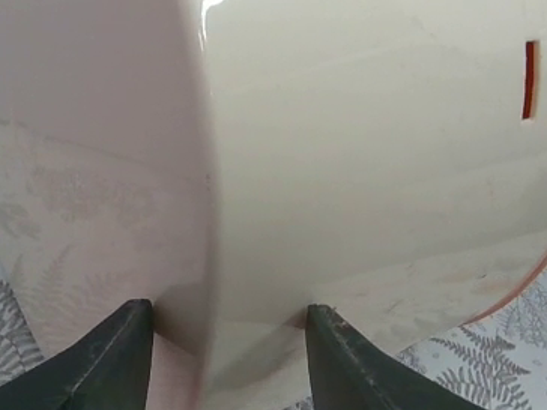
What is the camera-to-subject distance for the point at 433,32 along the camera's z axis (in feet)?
0.44

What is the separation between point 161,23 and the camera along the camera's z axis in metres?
0.11

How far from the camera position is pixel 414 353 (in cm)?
37.0

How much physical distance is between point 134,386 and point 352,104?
74 mm

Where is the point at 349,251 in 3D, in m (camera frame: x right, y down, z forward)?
(0.017, 0.011, 0.137)

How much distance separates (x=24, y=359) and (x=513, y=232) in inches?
8.79

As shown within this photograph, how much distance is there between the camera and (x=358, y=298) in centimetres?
15.0

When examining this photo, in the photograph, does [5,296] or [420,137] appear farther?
[5,296]

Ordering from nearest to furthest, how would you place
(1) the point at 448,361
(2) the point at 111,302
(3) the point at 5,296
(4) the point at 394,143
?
(4) the point at 394,143
(2) the point at 111,302
(3) the point at 5,296
(1) the point at 448,361

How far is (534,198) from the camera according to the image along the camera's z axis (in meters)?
0.17

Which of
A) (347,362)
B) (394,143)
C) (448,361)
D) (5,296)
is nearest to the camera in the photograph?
(347,362)

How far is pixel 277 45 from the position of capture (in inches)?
4.48

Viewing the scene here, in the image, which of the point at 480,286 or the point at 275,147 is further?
the point at 480,286

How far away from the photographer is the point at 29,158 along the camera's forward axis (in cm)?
19.9

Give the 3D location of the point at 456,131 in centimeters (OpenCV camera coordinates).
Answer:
(4.2, -1.7, 14.2)

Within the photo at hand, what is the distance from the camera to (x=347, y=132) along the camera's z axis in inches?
4.90

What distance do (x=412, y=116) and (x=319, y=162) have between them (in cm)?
2.6

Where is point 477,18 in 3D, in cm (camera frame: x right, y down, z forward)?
(4.7, -4.3, 14.3)

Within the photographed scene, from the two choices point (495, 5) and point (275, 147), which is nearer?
point (275, 147)

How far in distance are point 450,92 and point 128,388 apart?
9.6cm

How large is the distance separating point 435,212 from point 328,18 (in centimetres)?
5.5

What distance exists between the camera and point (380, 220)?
138 mm
